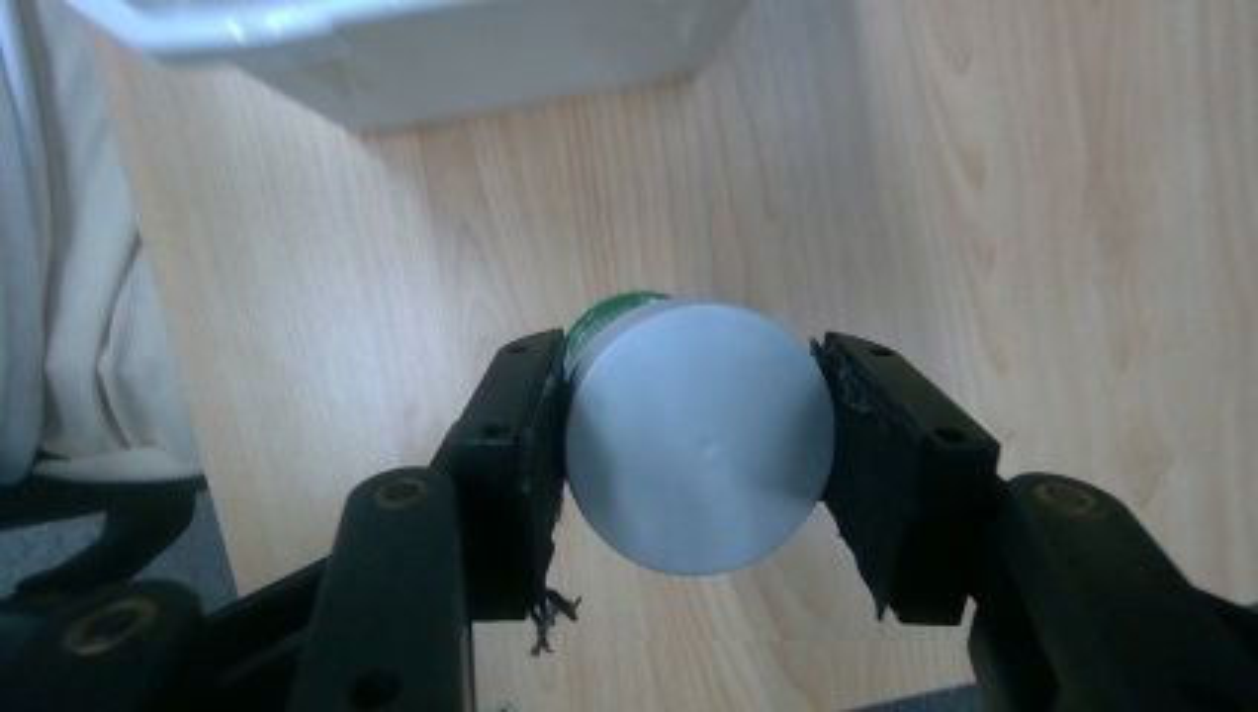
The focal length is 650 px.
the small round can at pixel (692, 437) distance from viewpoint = 8.9 cm.
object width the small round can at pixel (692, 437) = 3.8 cm.
